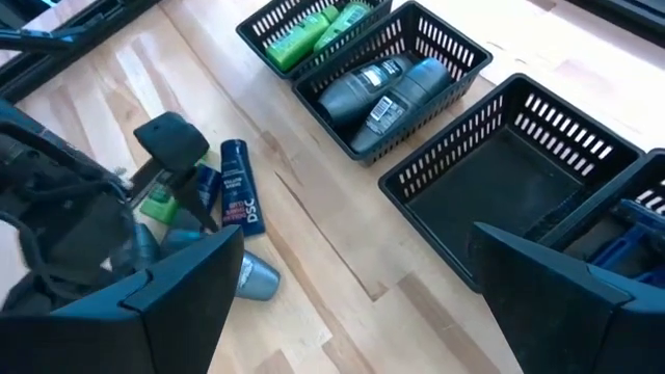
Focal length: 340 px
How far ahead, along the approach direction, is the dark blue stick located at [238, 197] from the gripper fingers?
About 221 millimetres
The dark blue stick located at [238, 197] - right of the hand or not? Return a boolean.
False
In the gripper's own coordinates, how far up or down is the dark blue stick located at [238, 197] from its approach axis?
Down: 77 millimetres
